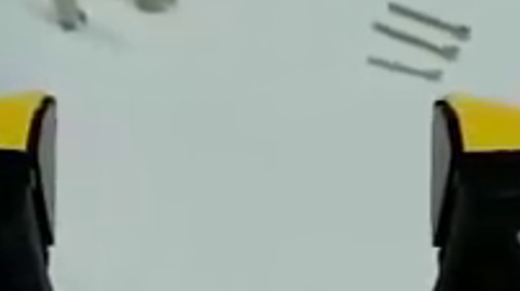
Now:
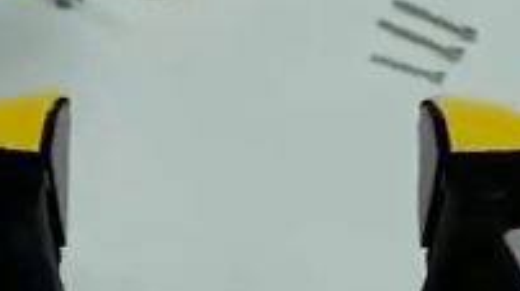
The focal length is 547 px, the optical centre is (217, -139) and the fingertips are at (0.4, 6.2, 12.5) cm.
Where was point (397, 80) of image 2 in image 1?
[394, 81]
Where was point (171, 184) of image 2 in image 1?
[175, 193]
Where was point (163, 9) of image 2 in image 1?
[163, 25]
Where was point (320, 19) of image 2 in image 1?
[316, 26]
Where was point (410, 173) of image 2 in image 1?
[421, 174]
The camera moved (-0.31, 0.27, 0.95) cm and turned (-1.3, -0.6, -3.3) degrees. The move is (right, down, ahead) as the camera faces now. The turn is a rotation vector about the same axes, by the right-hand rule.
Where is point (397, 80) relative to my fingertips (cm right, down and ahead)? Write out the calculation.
In image 1: (394, 81)
Lens distortion: too large to triangulate
Depth ≈ 24.0 cm
Right of the camera ≈ 8.7 cm
Down from the camera ≈ 10.6 cm
Offset = (right, down, depth) - fingertips = (8.7, 10.6, 24.0) - (0.4, 6.2, 12.5) = (8.3, 4.4, 11.5) cm
Between the fingers? no
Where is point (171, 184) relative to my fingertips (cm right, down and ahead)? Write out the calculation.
In image 1: (175, 193)
Lens distortion: too large to triangulate
Depth ≈ 20.0 cm
Right of the camera ≈ -1.9 cm
Down from the camera ≈ 13.5 cm
Offset = (right, down, depth) - fingertips = (-1.9, 13.5, 20.0) - (0.4, 6.2, 12.5) = (-2.3, 7.3, 7.5) cm
Between the fingers? no
